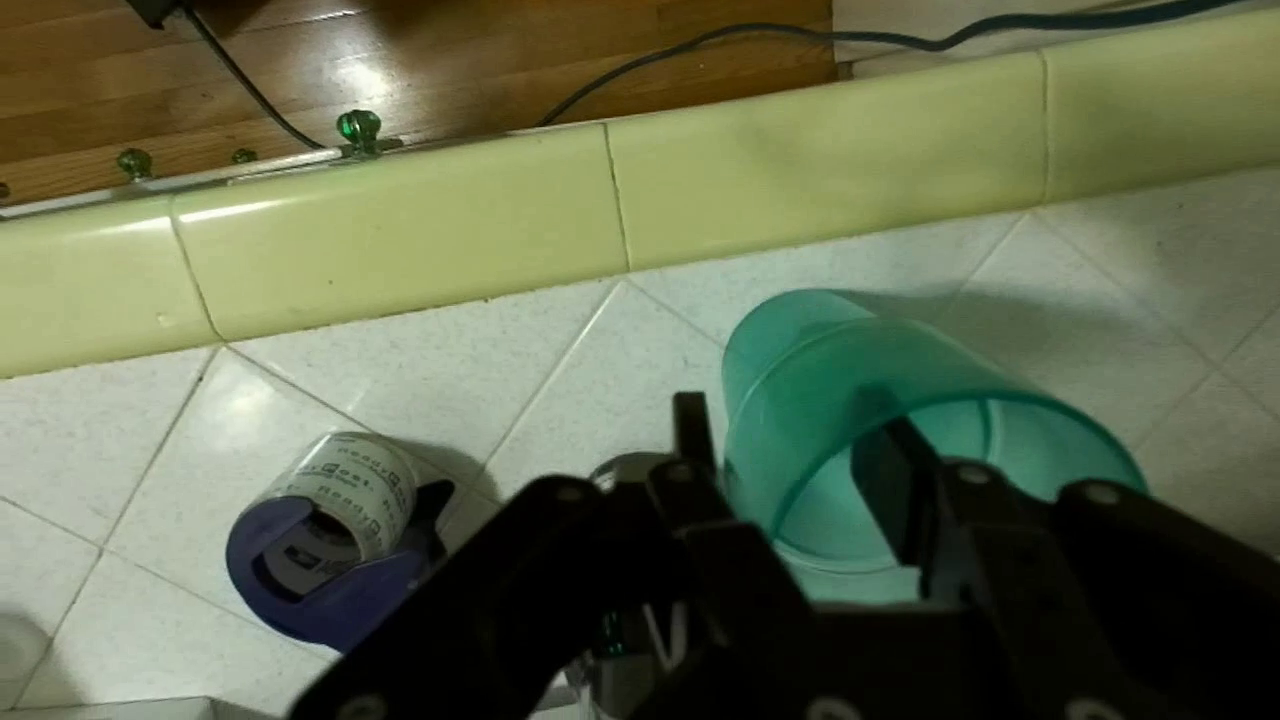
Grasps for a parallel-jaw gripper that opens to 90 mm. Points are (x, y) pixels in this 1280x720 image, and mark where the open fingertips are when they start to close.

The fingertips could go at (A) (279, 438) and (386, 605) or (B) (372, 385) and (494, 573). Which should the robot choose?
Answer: A

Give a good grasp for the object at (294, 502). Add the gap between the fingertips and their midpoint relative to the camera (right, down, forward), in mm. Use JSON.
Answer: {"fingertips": [[238, 472], [443, 574]], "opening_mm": 83, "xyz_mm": [-113, 61, 275]}

